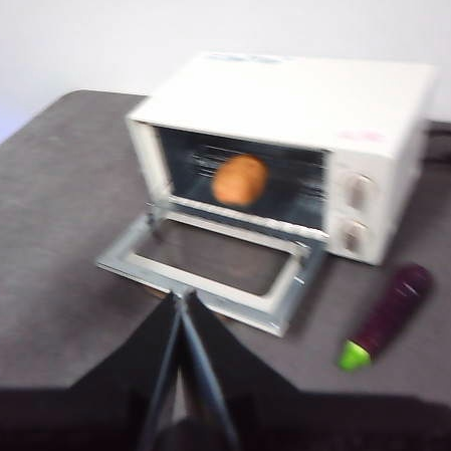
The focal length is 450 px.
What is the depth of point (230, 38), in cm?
90.0
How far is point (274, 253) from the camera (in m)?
0.670
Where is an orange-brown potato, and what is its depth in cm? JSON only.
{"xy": [240, 178], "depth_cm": 61.0}
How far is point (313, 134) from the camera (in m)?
0.523
